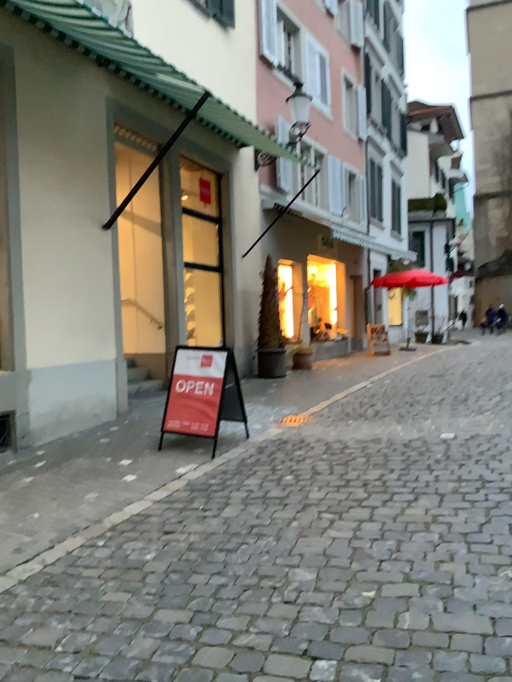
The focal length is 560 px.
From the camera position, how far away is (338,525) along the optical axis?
3.35 meters

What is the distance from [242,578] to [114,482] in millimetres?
2070

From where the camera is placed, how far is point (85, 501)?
4176mm

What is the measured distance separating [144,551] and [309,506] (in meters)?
1.11

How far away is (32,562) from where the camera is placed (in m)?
3.26

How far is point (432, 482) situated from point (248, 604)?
73.8 inches

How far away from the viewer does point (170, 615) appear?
253 centimetres

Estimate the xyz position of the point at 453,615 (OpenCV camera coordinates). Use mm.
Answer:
(803, 1142, 2285)

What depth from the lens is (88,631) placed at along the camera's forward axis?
2484mm

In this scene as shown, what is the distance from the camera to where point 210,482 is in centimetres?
445

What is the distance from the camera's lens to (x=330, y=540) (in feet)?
10.3

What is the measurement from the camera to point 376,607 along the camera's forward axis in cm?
241

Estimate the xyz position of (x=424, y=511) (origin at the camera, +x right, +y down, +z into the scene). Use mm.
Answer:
(1021, 1076, 3410)

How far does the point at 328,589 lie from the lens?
2617 millimetres

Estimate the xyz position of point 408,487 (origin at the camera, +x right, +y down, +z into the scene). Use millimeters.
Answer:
(1050, 1057, 3871)
